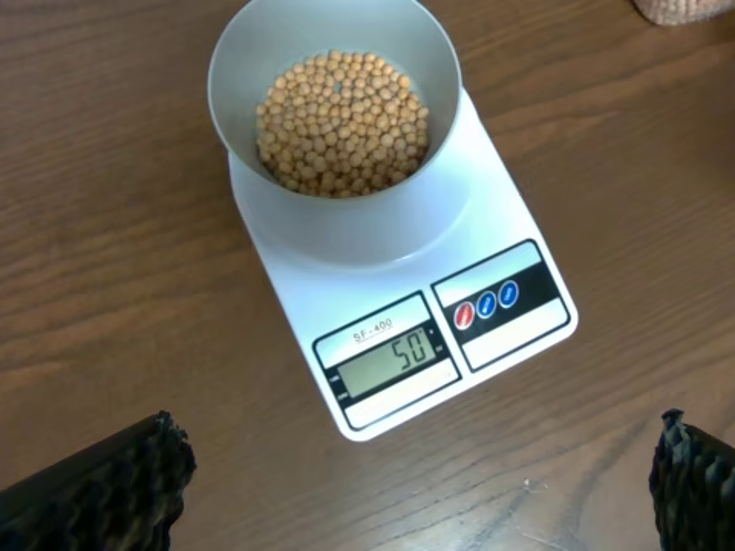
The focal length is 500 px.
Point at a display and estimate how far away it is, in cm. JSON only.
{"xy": [401, 354], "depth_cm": 27.9}
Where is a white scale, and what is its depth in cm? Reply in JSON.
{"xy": [415, 323], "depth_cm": 28.1}
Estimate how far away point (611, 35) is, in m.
0.35
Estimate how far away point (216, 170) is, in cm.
31.0
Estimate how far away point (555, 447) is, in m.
0.29
